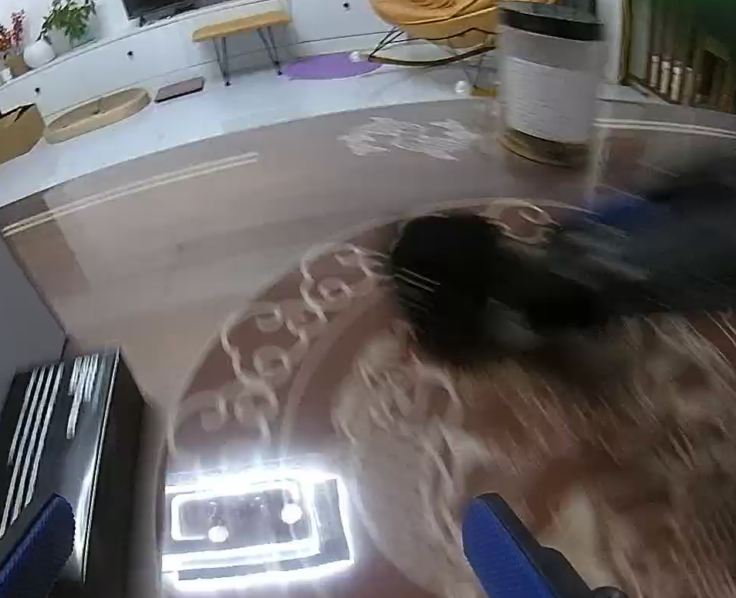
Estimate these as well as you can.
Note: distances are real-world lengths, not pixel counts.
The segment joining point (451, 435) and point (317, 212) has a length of 18.1 centimetres.
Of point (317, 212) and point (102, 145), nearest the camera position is point (317, 212).
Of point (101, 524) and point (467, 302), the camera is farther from point (467, 302).
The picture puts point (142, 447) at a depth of 18.6 centimetres.
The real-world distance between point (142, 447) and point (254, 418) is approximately 5.3 centimetres.
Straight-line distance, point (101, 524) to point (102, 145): 230.1 centimetres.
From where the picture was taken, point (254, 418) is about 19.7 centimetres away.
